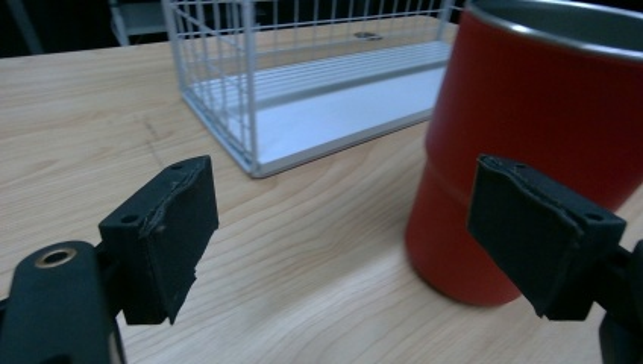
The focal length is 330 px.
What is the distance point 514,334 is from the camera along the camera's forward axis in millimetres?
172

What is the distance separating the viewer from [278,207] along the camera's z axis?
22.8 cm

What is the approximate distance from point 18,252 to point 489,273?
0.257m

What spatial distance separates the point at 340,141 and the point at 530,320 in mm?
177

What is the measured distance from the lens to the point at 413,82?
37.7 cm

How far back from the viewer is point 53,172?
0.245 metres

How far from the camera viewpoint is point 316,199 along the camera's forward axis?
23.7 centimetres

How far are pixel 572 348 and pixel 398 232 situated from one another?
0.351 ft

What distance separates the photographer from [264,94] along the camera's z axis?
324 mm

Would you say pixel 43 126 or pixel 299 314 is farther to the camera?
pixel 43 126

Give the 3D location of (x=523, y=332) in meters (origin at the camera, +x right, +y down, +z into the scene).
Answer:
(0.107, 0.080, 0.173)

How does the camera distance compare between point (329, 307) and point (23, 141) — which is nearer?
point (329, 307)

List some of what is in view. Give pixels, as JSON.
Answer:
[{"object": "white wire two-tier rack", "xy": [304, 90]}, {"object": "red metal cup", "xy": [546, 144]}]

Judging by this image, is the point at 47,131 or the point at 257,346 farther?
the point at 47,131

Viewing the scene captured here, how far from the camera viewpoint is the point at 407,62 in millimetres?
431

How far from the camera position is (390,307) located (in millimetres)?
177

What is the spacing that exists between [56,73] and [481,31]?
1.488ft

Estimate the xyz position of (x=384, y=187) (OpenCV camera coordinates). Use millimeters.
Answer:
(48, 4, 251)
